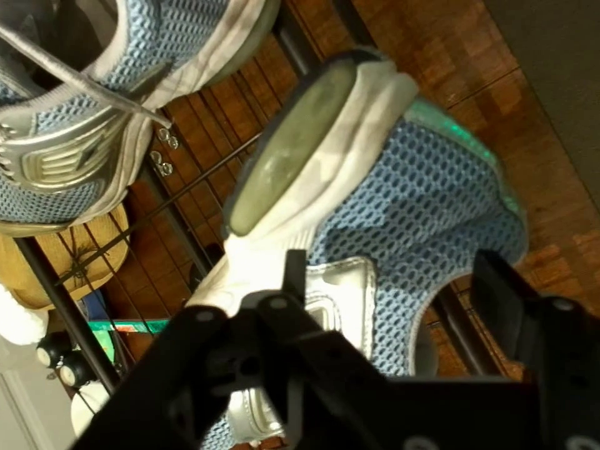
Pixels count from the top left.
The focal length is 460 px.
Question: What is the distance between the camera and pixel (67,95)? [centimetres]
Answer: It's 19.2 cm away.

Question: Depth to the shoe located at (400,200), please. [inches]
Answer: Close to 6.4 in.

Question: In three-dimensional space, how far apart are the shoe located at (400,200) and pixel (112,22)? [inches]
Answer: The distance is about 6.9 in.

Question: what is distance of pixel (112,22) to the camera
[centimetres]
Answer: Estimated at 23.2 cm.

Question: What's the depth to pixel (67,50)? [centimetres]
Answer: Roughly 22.9 cm.

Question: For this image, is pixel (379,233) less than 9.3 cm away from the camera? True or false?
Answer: false

